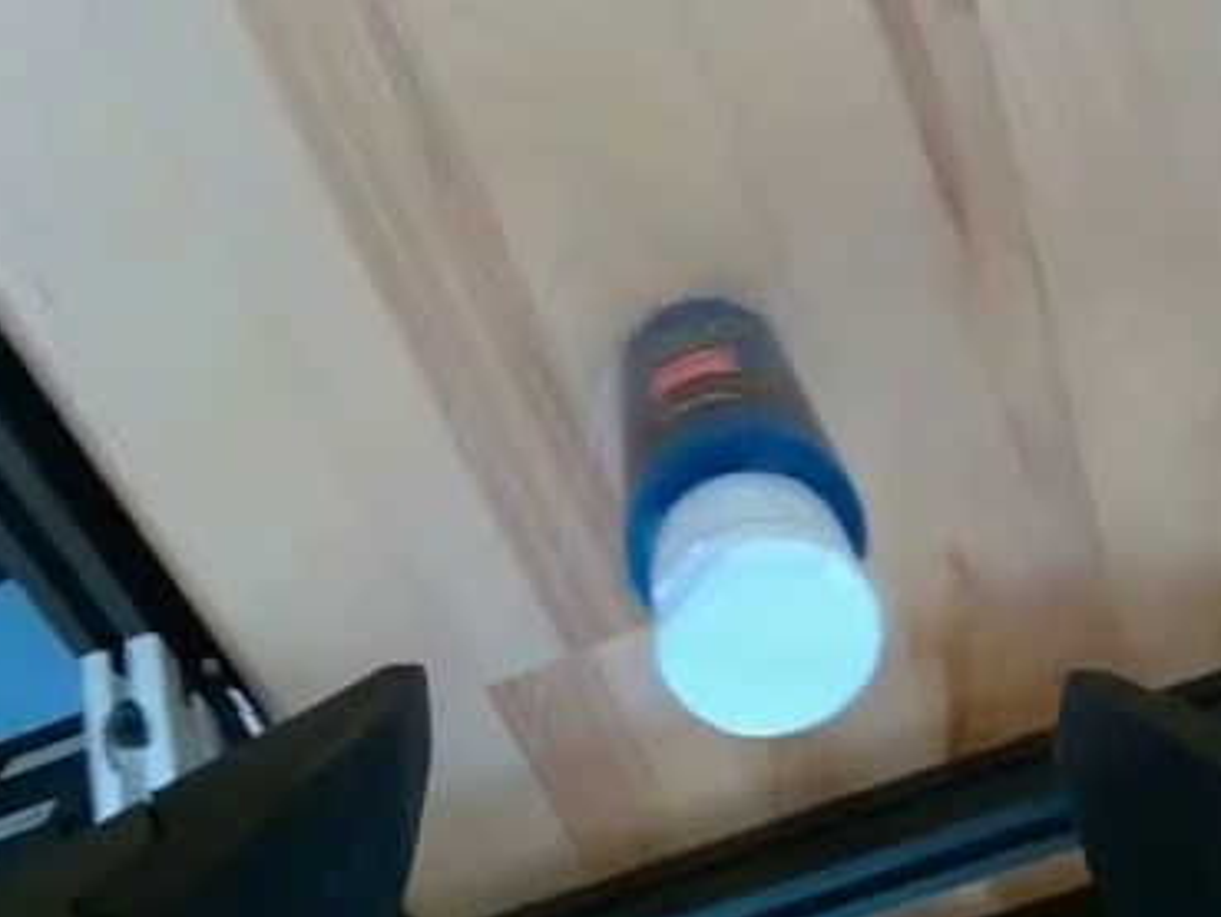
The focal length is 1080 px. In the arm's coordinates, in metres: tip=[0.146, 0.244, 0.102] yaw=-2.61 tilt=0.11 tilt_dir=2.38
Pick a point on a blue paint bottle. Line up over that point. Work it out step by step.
Blue paint bottle: pixel (746, 521)
Spot straight below the gripper: (745, 632)
Offset right in the picture ≈ 0.001 m
Offset up in the picture ≈ 0.010 m
Picture right, in the arm's axes = (cos(yaw), sin(yaw)) = (cos(-2.61), sin(-2.61)) = (-0.862, -0.507)
Picture up, in the arm's axes = (-sin(yaw), cos(yaw)) = (0.507, -0.862)
Move = offset right × picture right + offset up × picture up = 0.001 × (-0.862, -0.507) + 0.010 × (0.507, -0.862) = (0.004, -0.009) m
New position = tip + move = (0.146, 0.244) + (0.004, -0.009) = (0.150, 0.235) m
Length of the move = √(0.004² + (-0.009)²) = 0.010 m
Already lined up (within 0.02 m)? 0.010 < 0.02, so yes
